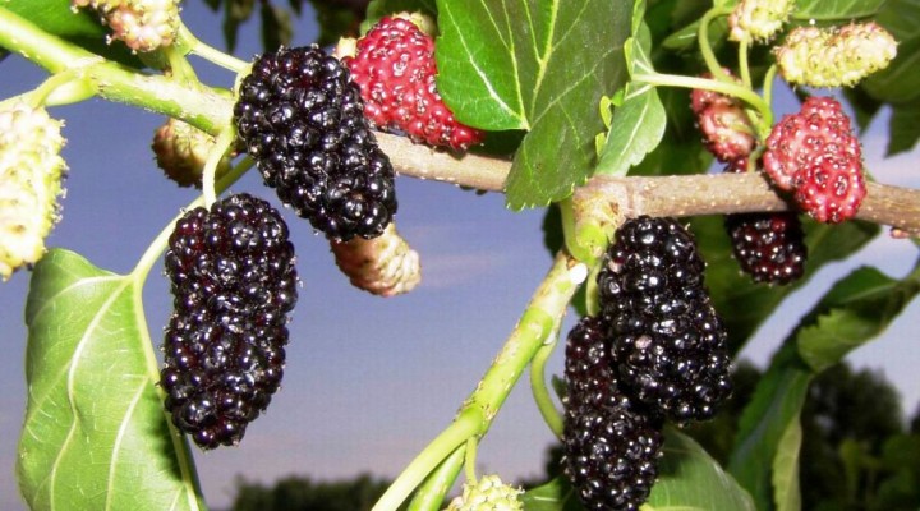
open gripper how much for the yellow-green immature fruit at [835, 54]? About 0.7 cm, judging by the image.
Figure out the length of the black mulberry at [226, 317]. Best guess, 2.4 cm.
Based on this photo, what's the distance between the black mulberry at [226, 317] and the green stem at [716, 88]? approx 7.0 cm
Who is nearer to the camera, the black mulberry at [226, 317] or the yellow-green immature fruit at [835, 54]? The black mulberry is nearer the lens.
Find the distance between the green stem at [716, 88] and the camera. The camera is 18.7 cm from the green stem at [716, 88].
